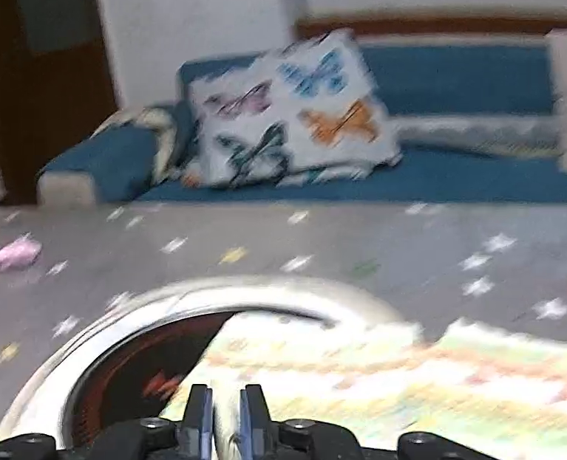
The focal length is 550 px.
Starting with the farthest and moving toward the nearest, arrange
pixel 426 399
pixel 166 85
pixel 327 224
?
pixel 166 85, pixel 327 224, pixel 426 399

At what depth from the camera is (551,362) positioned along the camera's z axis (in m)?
0.35

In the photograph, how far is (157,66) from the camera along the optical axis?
2179 millimetres

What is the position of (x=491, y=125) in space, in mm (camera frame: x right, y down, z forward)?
(718, -364, 1774)

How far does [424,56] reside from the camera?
1.78m

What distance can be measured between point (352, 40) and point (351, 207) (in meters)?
1.33

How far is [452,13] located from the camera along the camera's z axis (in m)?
2.05

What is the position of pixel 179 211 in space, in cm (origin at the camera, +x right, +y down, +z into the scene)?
(-13.6, -2.5, 71.4)

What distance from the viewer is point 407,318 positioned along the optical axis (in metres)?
0.44

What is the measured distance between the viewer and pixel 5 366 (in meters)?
0.43

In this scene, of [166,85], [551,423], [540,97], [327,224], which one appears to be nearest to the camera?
[551,423]

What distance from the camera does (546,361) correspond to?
14.05 inches

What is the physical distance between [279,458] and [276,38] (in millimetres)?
2100

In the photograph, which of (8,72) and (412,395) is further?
(8,72)

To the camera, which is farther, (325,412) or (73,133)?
(73,133)

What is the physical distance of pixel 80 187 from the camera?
1.50 metres

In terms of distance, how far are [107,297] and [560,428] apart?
0.42 meters

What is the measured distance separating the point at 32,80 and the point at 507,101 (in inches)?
88.33

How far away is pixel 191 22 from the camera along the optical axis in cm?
207.2

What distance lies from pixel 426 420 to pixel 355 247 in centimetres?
25.7

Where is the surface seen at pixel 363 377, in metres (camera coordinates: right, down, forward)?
(0.058, 0.104, 0.380)

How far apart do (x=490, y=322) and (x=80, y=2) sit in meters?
2.59

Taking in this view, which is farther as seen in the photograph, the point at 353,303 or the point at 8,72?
the point at 8,72
